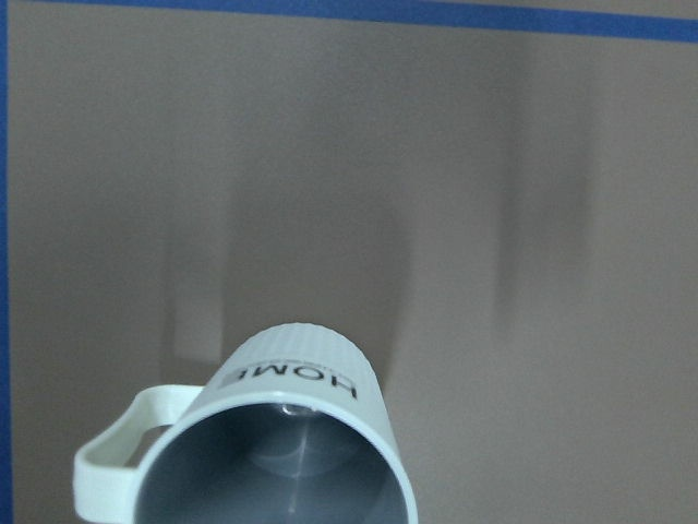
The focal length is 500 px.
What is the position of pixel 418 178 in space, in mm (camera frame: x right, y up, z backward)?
(31, 37, -229)

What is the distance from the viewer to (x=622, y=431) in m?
0.243

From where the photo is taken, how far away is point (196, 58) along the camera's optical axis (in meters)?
0.222

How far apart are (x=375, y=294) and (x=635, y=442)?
5.76 inches

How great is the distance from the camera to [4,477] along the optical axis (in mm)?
241

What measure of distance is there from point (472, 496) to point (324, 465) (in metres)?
0.075

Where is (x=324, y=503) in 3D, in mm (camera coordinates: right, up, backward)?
(-11, -104, -216)

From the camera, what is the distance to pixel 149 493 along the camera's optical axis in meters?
0.149

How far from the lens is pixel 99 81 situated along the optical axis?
0.222m

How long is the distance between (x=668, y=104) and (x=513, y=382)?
0.145 meters

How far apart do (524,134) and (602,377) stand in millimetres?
121

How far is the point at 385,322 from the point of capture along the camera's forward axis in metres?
0.236

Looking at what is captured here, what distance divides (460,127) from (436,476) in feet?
0.544

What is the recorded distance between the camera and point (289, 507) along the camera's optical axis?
0.216 metres

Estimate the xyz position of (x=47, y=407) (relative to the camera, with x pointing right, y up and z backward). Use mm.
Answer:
(-143, -70, -238)

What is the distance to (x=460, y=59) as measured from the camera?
22.3cm

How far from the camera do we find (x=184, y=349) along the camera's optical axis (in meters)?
0.236

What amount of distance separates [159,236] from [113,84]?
2.73 inches
